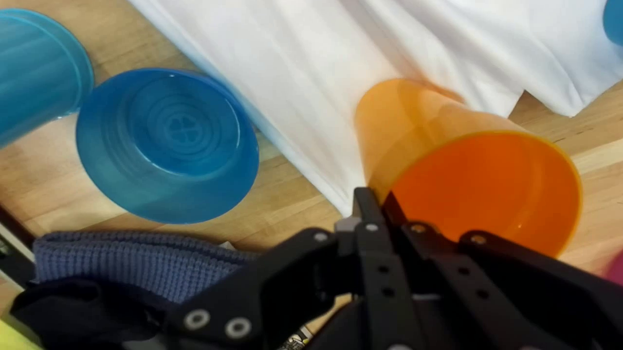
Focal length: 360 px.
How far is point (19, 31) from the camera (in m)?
0.21
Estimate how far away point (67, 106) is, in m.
0.24
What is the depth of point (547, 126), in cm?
31.0
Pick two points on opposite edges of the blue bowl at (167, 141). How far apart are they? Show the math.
Physical size ≈ 11.9 cm
Edges: (77, 146), (257, 146)
Apparent size = 257 - 77 = 180 px
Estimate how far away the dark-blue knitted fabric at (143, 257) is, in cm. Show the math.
Physical size ≈ 5.0 cm
Edges: (139, 287), (148, 232)
Apparent size = √((148 - 139)² + (287 - 232)²) = 56 px
Depth = focal length × physical size / apparent size = 360 × 5.0 / 56 = 32.1 cm
